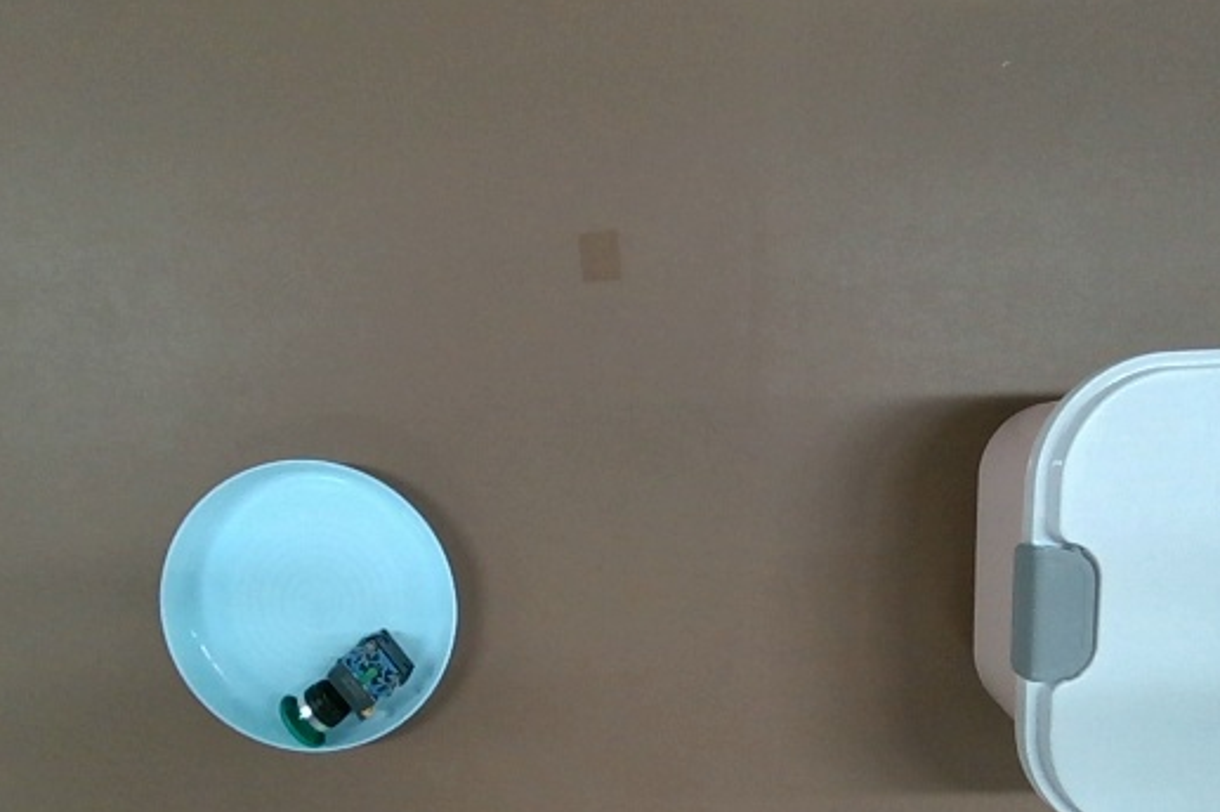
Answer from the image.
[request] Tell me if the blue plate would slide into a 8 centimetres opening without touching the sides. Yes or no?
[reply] no
